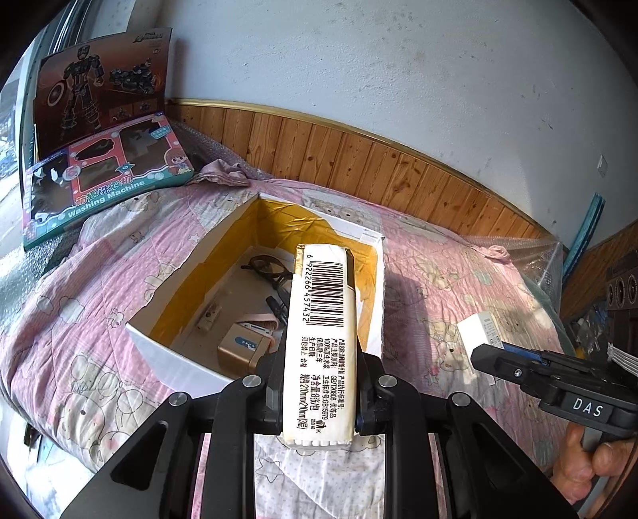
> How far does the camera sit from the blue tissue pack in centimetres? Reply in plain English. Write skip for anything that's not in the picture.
skip
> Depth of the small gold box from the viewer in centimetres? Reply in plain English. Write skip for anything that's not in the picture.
The depth is 26.0 cm.
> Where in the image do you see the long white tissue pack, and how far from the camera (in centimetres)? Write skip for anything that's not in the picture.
<319, 319>, 8.3 cm
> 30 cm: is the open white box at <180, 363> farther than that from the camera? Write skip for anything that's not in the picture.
No
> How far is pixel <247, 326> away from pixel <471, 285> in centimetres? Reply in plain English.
60.3 cm
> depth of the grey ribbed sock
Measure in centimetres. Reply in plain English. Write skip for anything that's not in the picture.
skip
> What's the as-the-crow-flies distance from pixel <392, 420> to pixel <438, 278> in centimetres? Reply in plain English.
Approximately 58.5 cm.
